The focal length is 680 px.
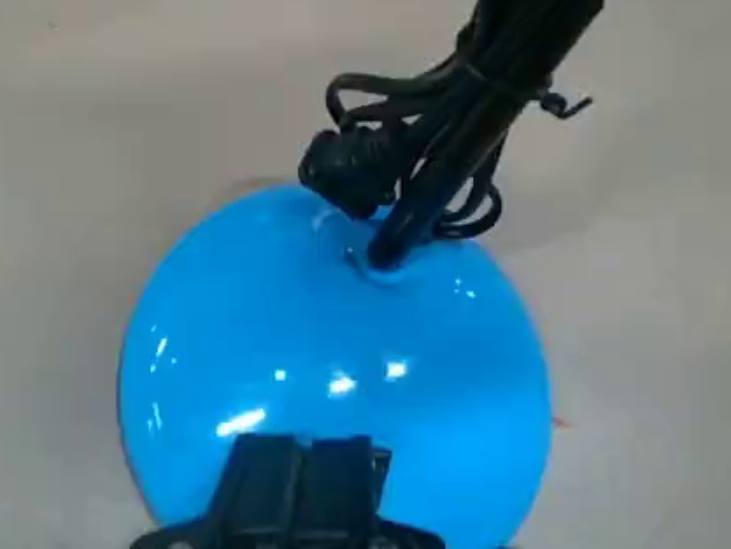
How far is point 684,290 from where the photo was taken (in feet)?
0.92

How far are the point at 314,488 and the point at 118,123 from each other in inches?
6.54

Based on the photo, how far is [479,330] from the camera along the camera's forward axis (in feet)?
0.77

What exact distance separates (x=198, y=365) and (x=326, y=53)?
0.14m

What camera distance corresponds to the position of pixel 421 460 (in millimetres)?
212

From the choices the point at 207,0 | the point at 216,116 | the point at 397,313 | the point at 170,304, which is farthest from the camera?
the point at 207,0

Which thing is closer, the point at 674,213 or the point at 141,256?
the point at 141,256

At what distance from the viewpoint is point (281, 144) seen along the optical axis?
0.25m

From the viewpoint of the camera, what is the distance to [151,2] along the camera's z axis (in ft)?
0.86

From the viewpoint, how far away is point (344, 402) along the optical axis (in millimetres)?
217

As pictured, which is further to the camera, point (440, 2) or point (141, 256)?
point (440, 2)

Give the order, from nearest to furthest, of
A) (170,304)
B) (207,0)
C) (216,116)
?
1. (170,304)
2. (216,116)
3. (207,0)

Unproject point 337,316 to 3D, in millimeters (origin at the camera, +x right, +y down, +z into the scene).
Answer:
(-9, 14, 223)

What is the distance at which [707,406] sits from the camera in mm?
261

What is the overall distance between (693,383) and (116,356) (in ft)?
0.69

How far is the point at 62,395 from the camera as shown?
19.8cm

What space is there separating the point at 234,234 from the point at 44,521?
10.0 cm

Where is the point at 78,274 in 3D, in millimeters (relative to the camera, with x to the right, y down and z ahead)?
(-92, 0, 213)

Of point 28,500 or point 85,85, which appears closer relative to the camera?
point 28,500

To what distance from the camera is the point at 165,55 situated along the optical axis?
0.835 feet

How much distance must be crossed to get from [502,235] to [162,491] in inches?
6.08

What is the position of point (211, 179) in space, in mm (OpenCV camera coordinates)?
(-55, -34, 240)

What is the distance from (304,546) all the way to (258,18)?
224 mm
